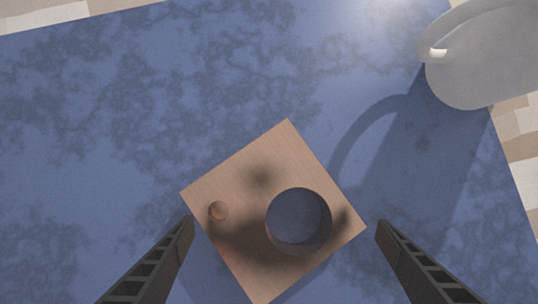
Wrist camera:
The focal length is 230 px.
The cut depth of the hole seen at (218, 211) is 0.010 m.
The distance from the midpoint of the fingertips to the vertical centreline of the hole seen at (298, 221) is 0.011 m.
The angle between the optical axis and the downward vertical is 6°.
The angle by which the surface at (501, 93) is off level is 90°.
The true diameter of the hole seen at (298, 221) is 0.043 m.
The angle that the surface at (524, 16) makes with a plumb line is 0°.
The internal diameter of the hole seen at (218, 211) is 0.014 m.
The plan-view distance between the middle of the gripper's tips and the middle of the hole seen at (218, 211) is 0.040 m.
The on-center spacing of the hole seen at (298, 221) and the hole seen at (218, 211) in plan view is 0.052 m.
